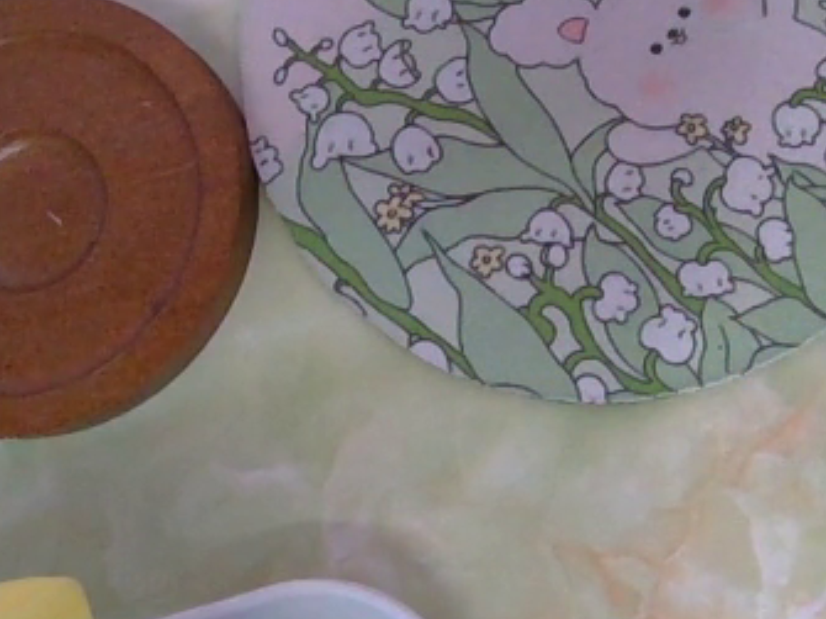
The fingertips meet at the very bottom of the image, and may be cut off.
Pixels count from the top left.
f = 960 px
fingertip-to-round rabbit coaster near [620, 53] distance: 16.0 cm
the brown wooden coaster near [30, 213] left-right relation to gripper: left
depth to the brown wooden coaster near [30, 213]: 23.0 cm
